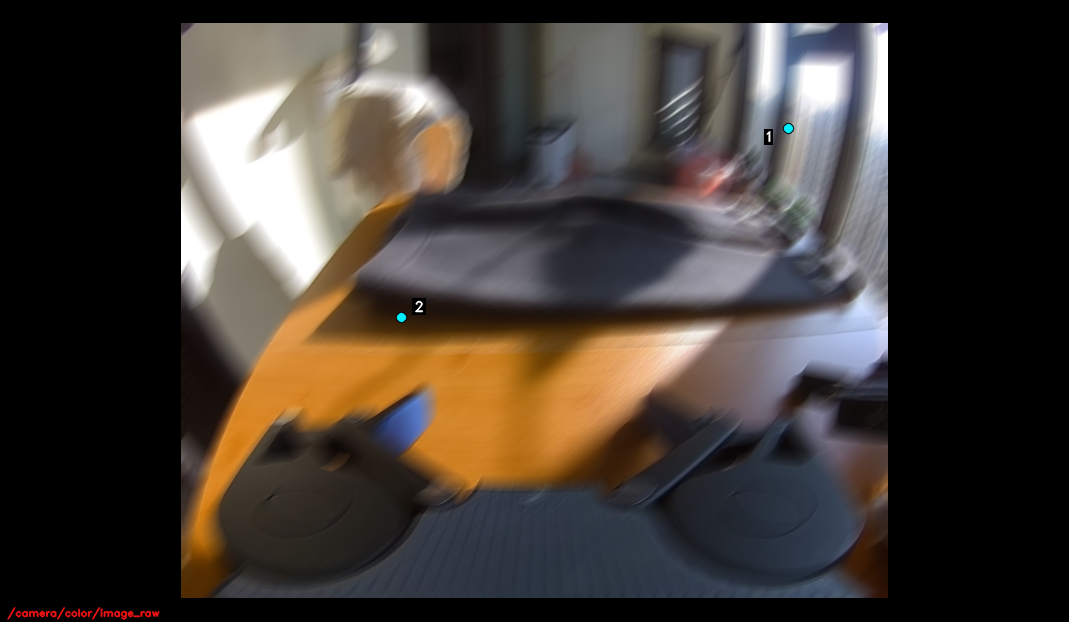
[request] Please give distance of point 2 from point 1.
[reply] 205.7 cm
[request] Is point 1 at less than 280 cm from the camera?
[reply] yes
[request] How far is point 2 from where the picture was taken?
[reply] 20.7 cm
